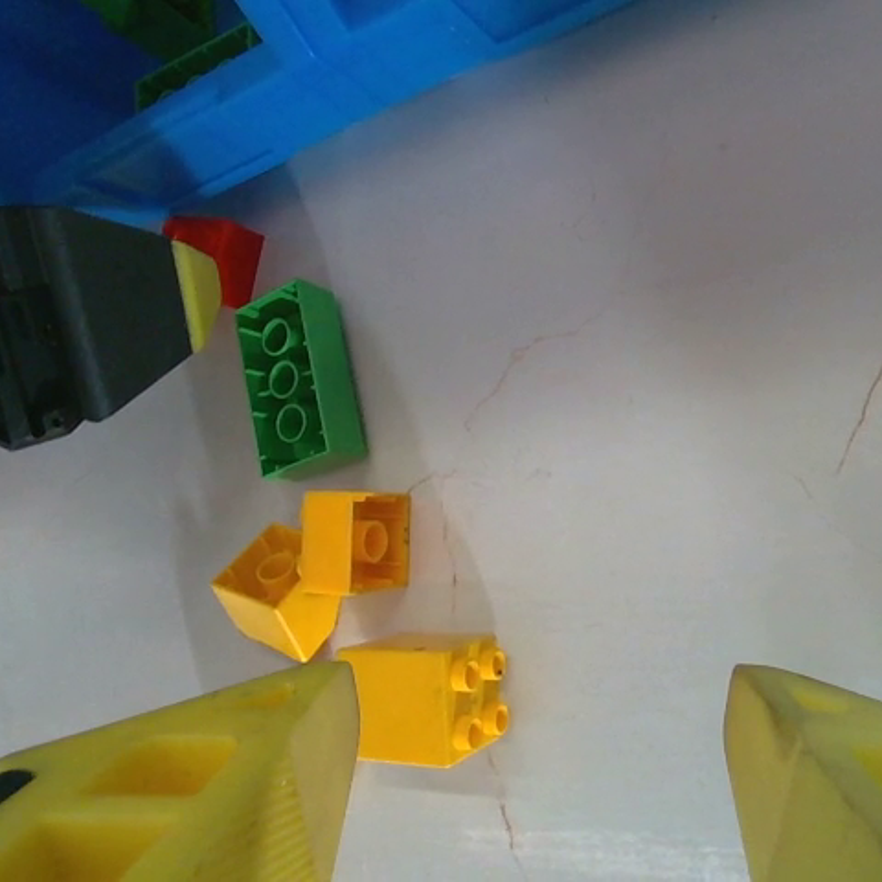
Can you tell me the distance from the gripper's fingers to the yellow brick at (x=355, y=531), in inches?
6 inches.
Say the depth of the green brick at (x=302, y=390). I need it in inches.
10 inches.
Does reaching the green brick at (x=302, y=390) mean moving the hand left or right?
Left.
